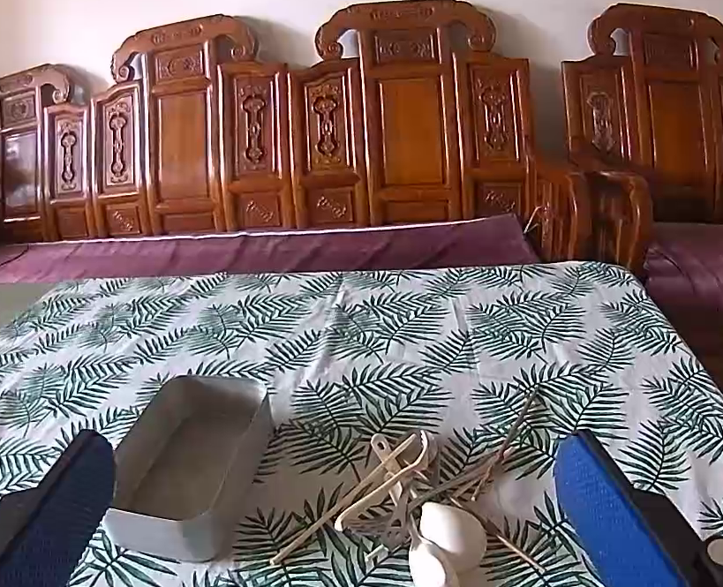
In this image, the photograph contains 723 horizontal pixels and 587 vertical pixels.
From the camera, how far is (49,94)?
5.295ft

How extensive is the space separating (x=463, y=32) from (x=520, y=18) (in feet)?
0.609

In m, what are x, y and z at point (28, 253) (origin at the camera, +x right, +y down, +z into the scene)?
(-1.115, -0.131, 1.582)

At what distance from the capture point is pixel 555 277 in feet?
2.828

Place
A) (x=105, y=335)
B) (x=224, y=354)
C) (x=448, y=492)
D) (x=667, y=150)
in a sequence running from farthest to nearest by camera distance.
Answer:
(x=667, y=150) > (x=105, y=335) > (x=224, y=354) > (x=448, y=492)

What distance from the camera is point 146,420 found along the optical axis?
0.515m

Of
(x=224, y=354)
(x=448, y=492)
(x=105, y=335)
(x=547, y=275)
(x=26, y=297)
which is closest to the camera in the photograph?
(x=448, y=492)

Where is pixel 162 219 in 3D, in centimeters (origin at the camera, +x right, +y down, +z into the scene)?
(-63.1, -23.6, 164.3)

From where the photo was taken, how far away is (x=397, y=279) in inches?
35.46

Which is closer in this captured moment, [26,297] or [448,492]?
[448,492]

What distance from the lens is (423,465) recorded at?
0.488m

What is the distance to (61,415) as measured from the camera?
0.595 m

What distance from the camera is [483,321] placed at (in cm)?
75.6

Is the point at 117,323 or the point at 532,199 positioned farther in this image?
the point at 532,199

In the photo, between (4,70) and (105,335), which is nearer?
(105,335)

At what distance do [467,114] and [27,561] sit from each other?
5.031 feet

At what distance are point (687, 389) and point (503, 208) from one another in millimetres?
1009

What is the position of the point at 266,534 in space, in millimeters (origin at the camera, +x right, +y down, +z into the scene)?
(-80, 207, 431)

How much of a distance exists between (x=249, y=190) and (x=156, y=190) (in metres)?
0.320

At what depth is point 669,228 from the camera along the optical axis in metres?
1.322

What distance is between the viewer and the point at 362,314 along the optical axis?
2.621ft

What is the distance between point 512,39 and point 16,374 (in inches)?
58.49

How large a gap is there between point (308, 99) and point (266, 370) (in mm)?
1068
